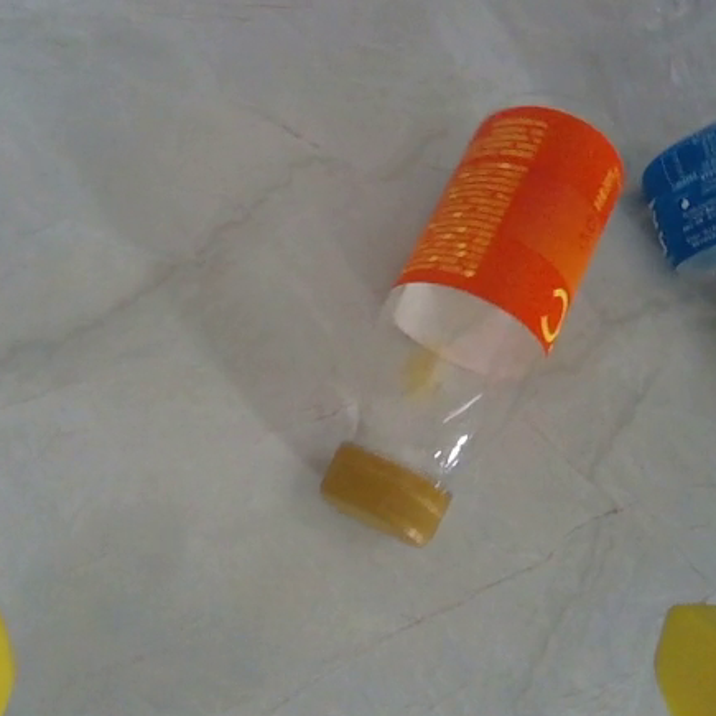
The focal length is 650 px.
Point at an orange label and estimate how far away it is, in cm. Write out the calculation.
Location: (525, 206)
Edges: (449, 184), (594, 249)
Size in pixels = √((594 - 449)² + (249 - 184)²) = 159 px
Physical size ≈ 5.3 cm
Depth = focal length × physical size / size in pixels = 650 × 5.3 / 159 = 21.7 cm
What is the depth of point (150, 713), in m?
0.200
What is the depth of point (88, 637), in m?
0.200
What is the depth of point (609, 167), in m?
0.217
